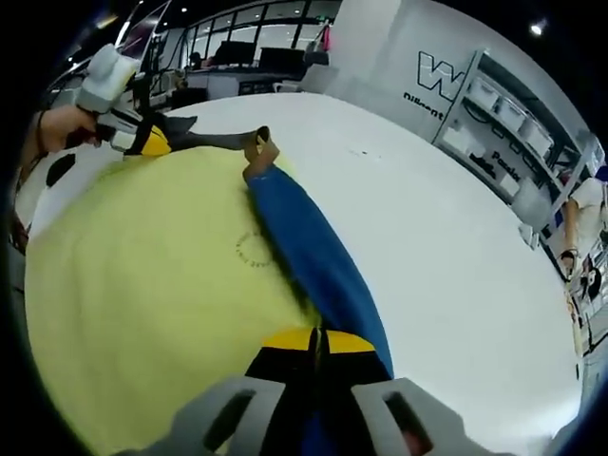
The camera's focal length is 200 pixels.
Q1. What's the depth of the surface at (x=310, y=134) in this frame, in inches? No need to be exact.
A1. roughly 13 inches

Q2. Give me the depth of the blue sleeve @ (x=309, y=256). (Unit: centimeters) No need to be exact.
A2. roughly 13 centimeters

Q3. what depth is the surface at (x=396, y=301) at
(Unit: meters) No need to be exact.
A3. roughly 0.15 meters

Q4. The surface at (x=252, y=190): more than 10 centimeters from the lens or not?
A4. yes

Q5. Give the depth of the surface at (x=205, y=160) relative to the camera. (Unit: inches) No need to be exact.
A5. roughly 8 inches

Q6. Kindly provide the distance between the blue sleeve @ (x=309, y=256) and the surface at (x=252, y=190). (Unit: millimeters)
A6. roughly 84 millimeters

